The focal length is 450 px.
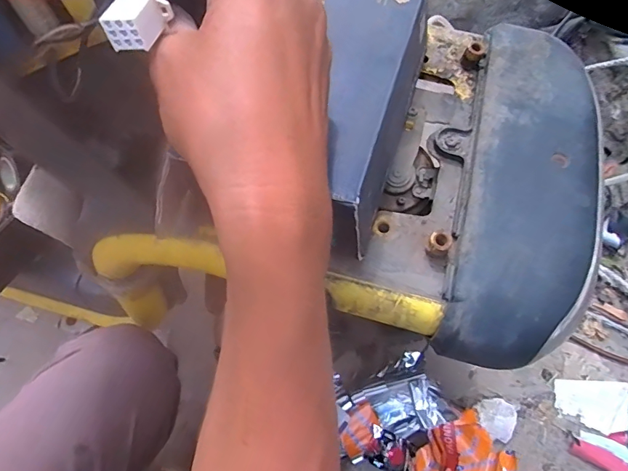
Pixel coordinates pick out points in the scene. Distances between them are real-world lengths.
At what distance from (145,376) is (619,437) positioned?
756 mm

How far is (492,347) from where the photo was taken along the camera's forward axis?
274 millimetres

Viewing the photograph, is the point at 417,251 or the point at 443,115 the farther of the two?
the point at 443,115

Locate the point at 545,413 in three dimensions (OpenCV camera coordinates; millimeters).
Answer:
(397, 306, 774)

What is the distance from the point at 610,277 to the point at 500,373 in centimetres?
28.2

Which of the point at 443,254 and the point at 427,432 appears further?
the point at 427,432

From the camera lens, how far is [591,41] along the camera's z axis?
989 millimetres

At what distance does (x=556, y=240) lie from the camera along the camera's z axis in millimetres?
284

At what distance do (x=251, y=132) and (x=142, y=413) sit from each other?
0.354 m

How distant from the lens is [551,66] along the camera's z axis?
34.5 centimetres

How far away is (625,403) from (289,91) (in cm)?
85.0

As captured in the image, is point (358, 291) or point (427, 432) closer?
point (358, 291)

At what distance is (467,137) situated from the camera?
332 millimetres

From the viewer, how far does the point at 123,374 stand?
41.2 cm

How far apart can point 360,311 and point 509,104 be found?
0.188m

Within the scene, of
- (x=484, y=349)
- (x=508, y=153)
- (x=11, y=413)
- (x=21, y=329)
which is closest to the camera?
(x=484, y=349)

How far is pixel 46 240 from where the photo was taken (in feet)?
1.727

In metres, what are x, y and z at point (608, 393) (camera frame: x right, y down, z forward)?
(0.500, 0.268, 0.765)

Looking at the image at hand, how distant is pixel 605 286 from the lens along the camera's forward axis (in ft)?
2.780

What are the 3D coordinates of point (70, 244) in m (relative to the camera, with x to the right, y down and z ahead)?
(-0.214, 0.008, 0.396)

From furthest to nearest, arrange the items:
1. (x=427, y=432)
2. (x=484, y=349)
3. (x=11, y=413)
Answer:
(x=427, y=432) > (x=11, y=413) > (x=484, y=349)

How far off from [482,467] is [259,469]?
2.021 ft

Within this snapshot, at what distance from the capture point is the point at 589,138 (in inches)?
12.62
